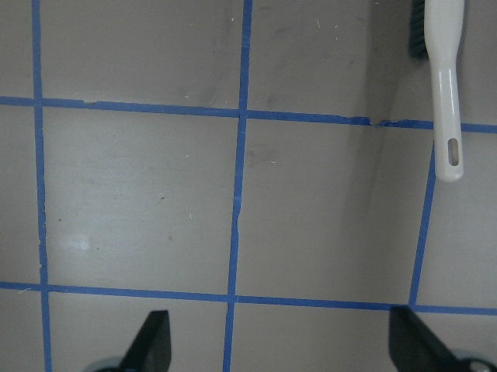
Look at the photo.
How far away along the pointing direction is the glossy cream brush handle at (444,15) from the gripper fingertips, in centimetres? Return JSON.
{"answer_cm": 22.2}
left/right distance from the fingertips to the glossy cream brush handle at (444,15)
Give it in centimetres. Return JSON. Positive means left.
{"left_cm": -18.0}
Tell me whether the glossy cream brush handle at (444,15) is above or below the gripper axis in the wrist view, and how far. Give it in centimetres. Return JSON. Use signs: + is up.
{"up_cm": 20.8}
